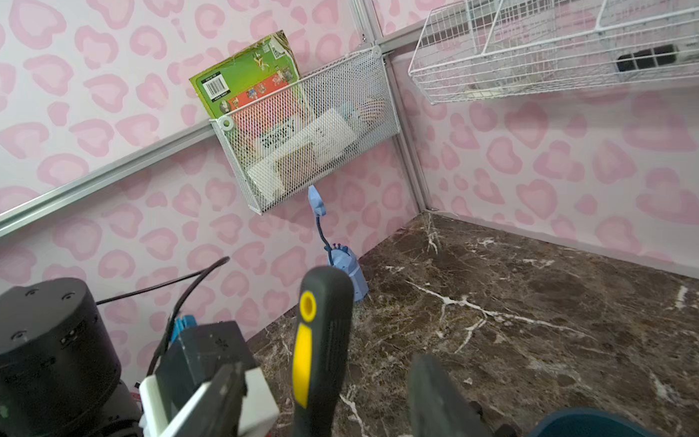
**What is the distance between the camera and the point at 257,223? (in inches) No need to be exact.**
28 in

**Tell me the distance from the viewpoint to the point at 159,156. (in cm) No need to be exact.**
55 cm

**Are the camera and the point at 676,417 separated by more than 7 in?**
Yes

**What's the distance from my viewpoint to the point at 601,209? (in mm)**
565 mm

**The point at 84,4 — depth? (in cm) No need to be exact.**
49 cm

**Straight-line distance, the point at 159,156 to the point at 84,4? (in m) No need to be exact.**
0.26 m

